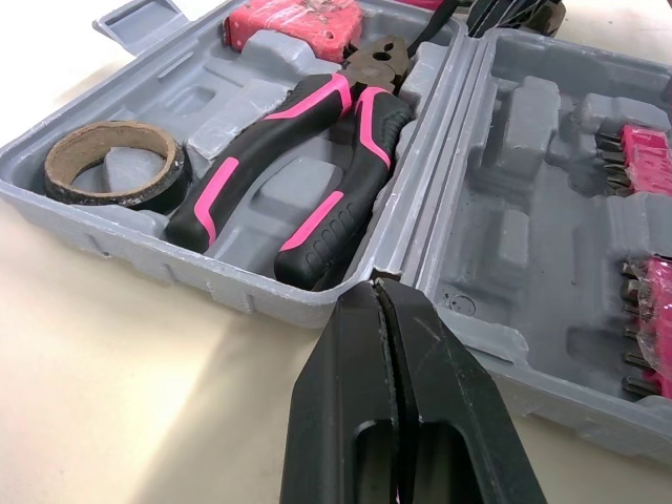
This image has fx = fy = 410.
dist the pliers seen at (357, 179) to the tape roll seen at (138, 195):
3 inches
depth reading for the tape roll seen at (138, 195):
5 inches
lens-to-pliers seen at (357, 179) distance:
5 inches
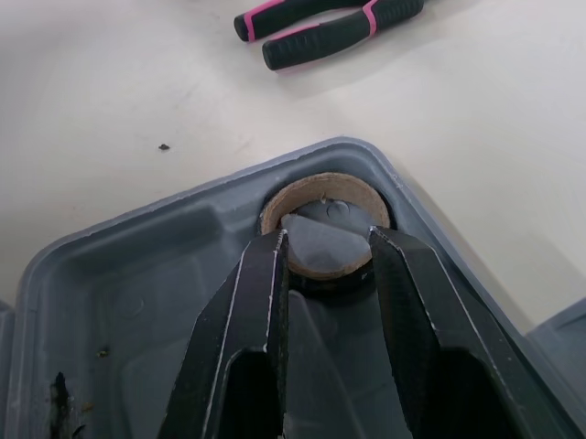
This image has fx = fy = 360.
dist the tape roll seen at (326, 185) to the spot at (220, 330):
3 inches
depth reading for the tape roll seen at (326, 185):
5 inches
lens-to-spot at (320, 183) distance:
5 inches
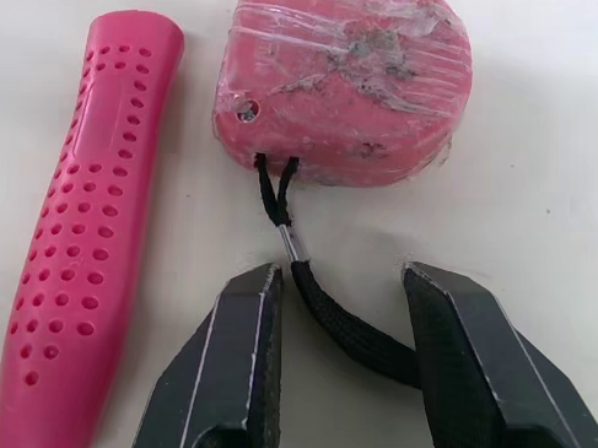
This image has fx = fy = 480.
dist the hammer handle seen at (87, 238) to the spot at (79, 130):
1 inch
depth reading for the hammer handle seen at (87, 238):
4 inches
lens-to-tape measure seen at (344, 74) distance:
4 inches
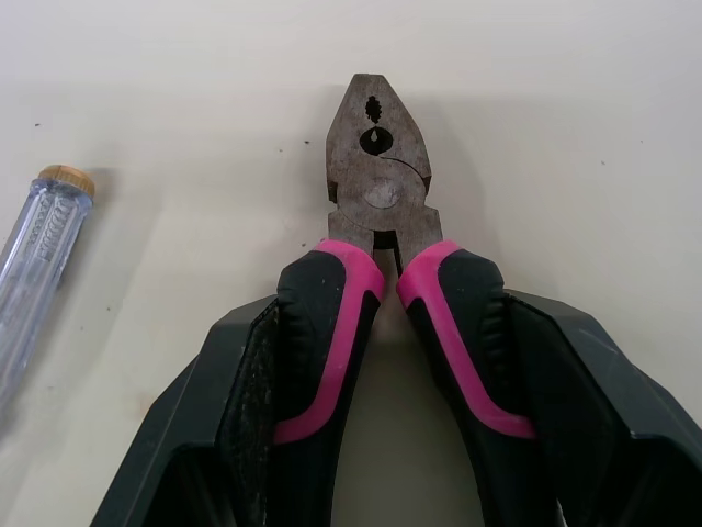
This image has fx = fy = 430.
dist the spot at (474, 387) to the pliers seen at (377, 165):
2 inches
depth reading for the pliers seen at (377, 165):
4 inches
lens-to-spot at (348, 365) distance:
3 inches
